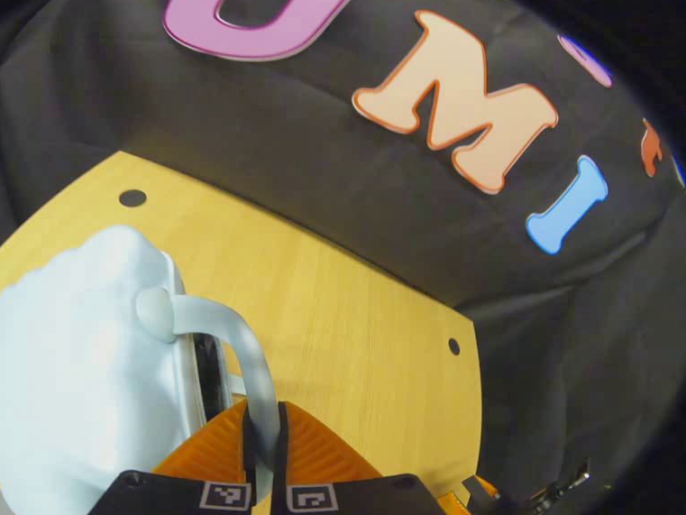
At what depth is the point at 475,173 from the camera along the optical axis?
47.4cm

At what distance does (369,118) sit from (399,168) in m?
0.111

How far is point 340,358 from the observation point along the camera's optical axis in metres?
0.472

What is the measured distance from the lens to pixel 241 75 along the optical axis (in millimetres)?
353

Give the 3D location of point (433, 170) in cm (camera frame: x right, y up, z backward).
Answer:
(16.7, 17.6, -47.9)

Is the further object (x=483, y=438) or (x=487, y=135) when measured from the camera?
(x=483, y=438)

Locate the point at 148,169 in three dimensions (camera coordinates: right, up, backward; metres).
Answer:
(-0.397, 0.233, -0.491)

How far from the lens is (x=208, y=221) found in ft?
1.633

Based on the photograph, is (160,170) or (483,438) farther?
(483,438)

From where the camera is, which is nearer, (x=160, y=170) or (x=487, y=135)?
(x=487, y=135)

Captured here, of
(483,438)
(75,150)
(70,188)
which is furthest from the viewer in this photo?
(483,438)

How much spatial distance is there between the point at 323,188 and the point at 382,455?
556 mm

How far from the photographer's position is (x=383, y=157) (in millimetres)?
468

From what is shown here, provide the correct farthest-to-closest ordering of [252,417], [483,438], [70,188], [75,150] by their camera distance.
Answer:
[483,438], [75,150], [70,188], [252,417]

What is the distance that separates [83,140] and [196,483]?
74.4 centimetres

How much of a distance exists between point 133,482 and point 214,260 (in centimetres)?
44.8

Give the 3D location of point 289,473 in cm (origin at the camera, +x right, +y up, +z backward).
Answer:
(-1.2, -8.1, -6.9)

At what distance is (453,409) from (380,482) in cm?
64.6

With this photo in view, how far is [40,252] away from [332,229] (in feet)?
1.827

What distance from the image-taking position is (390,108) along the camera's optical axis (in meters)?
0.399

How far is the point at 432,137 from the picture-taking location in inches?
17.02

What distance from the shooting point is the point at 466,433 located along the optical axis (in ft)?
1.770

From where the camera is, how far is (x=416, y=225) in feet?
1.884
